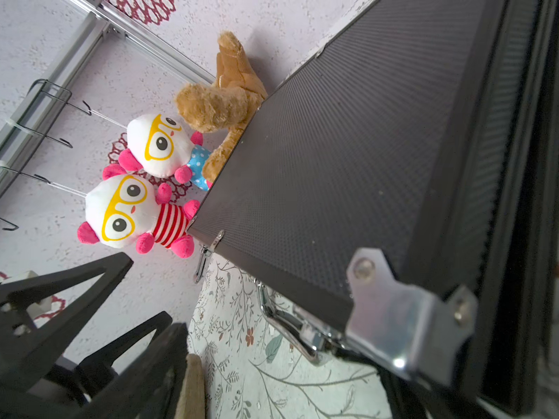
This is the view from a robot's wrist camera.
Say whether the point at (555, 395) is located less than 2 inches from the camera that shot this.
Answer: No
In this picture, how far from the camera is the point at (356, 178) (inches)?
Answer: 3.8 inches
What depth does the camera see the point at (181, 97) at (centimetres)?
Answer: 32.6 centimetres
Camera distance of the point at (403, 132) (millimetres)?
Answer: 89 millimetres
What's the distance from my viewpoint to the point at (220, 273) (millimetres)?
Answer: 410 millimetres
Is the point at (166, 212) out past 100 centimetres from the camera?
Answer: No
